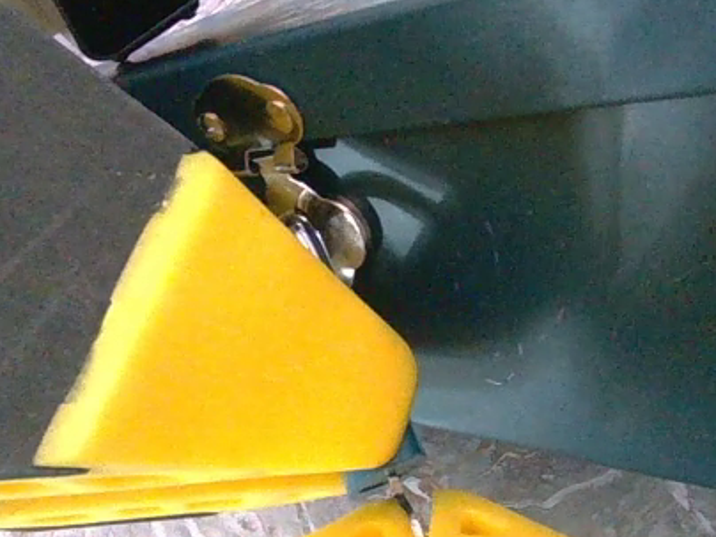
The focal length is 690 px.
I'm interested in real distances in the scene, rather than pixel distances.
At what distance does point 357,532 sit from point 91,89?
57 mm

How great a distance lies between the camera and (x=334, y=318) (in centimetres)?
8.0

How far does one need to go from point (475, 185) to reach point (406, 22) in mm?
23

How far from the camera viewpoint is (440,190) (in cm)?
9.5

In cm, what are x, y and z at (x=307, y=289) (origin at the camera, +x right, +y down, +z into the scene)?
(-0.5, 0.2, 7.8)

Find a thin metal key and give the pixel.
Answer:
(408, 495)

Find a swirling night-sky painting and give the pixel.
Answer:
[642,199]

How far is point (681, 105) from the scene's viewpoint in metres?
0.07

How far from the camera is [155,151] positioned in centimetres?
7.4

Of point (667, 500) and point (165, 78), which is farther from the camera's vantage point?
point (667, 500)

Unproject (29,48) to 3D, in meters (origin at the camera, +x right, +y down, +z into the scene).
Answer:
(-0.033, -0.022, 0.073)

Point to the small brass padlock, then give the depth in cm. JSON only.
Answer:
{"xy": [249, 117], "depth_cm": 10.3}

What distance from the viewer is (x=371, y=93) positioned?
3.48 inches

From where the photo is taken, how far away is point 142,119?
0.244 ft

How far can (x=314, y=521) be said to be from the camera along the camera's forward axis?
7.48 inches

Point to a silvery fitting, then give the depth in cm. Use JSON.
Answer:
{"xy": [326, 233], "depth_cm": 10.3}

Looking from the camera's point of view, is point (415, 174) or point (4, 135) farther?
point (415, 174)

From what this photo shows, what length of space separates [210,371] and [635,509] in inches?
4.40

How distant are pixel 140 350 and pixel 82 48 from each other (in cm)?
8.5

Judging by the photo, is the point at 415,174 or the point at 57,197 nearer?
the point at 57,197

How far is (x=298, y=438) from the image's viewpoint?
0.08m
